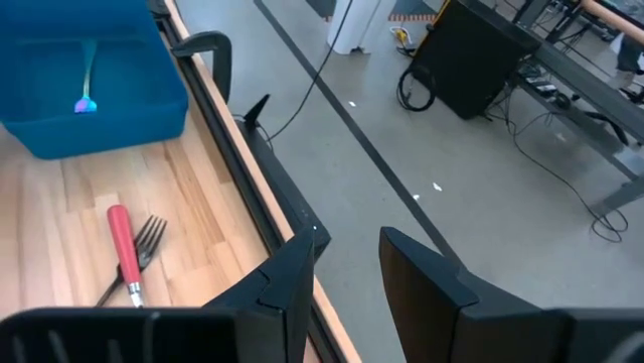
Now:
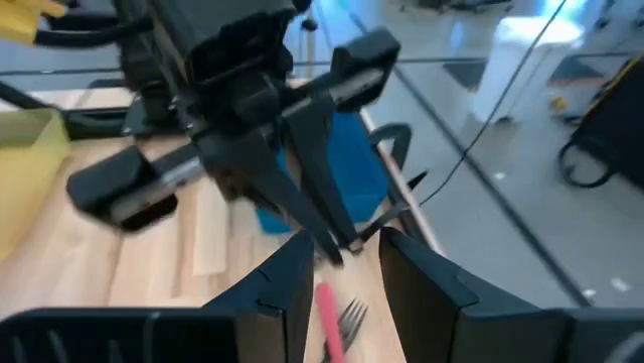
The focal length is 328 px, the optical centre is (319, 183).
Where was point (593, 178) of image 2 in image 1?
[422, 103]
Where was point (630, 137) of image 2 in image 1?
[448, 67]
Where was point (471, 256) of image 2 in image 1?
[327, 178]
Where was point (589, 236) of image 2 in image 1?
[418, 151]
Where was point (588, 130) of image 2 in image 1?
[419, 60]
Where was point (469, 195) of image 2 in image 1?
[325, 123]
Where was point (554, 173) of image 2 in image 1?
[396, 100]
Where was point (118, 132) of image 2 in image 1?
out of view
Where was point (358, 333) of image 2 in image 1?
[157, 249]
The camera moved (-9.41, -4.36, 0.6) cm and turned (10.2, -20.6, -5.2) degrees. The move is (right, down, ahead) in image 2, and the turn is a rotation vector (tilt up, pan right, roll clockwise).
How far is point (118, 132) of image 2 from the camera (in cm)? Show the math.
Same point in image 1: out of view, so can't triangulate
Depth by eye: about 58.2 cm
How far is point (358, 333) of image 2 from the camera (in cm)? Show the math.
Same point in image 1: (157, 249)
Lens distortion: small
Without the rotation = (157, 249) rotated by (-10.2, 20.6, 5.2) degrees = (275, 293)
Shift in x = 275 - 358 = -83 px
Pixels from centre = 275 - 319 = -44 px
Depth = (focal length * move right - pixels from centre * move ahead) / shift = (328 * (-9.41) - (-44) * 0.6) / (-83) = (-3086.48 - (-26.4)) / (-83) = -3060.08 / (-83) = 36.9 cm
